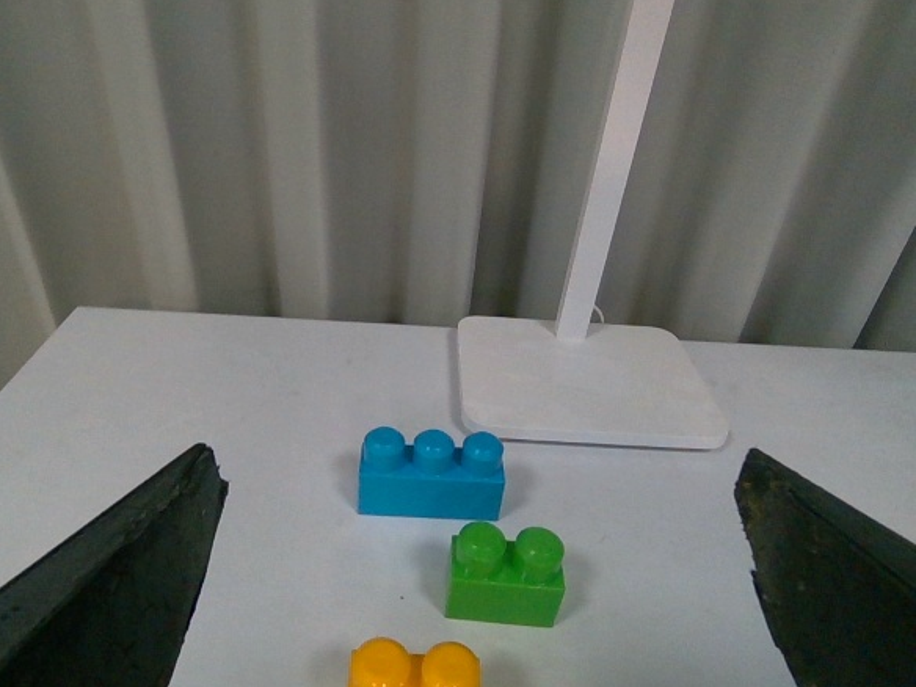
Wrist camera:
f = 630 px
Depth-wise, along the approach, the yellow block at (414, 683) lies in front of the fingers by 0.093 metres.
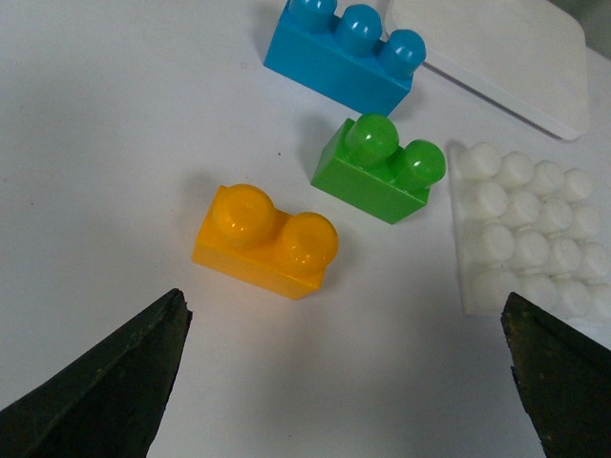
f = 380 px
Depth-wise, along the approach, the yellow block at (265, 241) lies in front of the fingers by 0.071 metres.
